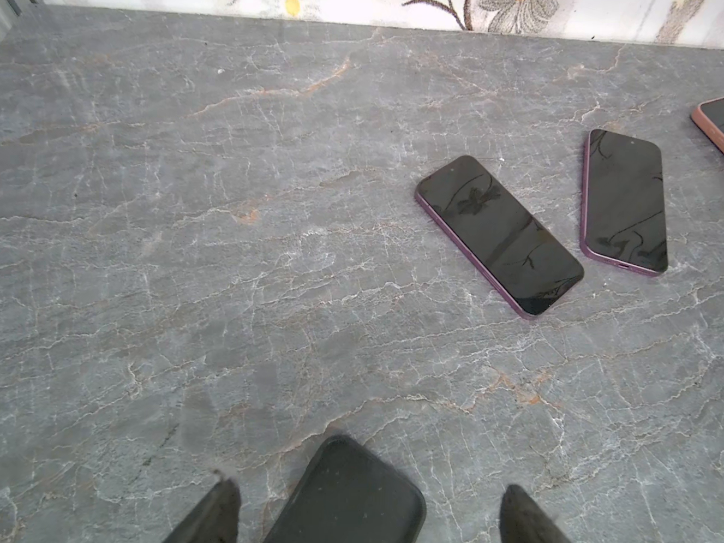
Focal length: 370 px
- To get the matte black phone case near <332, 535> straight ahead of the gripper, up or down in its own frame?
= down
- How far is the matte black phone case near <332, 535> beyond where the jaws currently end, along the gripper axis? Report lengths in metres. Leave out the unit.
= 0.07
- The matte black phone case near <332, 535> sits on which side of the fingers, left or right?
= left
